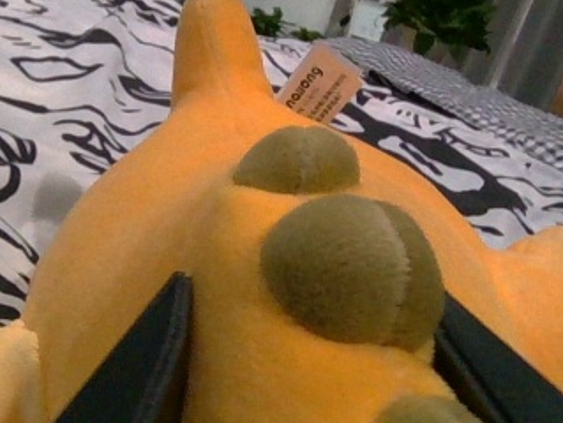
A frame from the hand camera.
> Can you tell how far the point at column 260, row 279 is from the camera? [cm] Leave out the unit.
8.7
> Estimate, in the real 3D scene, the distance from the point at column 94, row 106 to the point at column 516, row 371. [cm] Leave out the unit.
48.9
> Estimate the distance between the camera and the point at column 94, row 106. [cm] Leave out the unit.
52.9
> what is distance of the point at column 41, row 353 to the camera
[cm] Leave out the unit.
15.4
